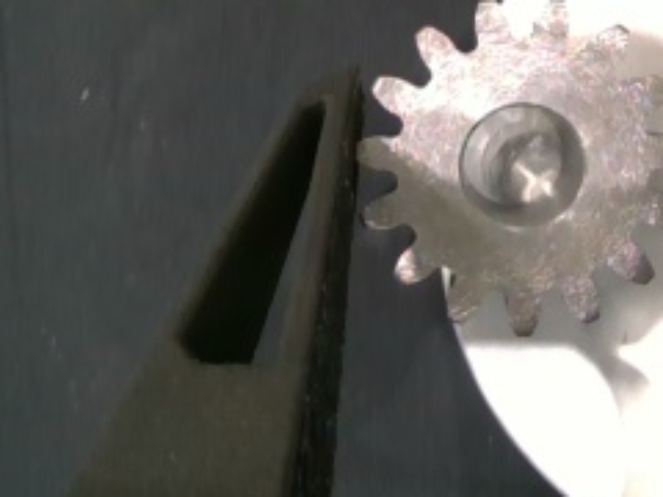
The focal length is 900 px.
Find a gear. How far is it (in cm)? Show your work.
Location: (534, 153)
Edges: (524, 37), (524, 335)
Size in pixels = 335 − 37 = 298 px
Physical size ≈ 3.7 cm
Depth = focal length × physical size ÷ size in pixels = 900 × 3.7 ÷ 298 = 11.2 cm
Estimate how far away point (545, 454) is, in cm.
16.5
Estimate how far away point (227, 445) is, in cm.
7.0
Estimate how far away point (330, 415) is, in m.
0.086
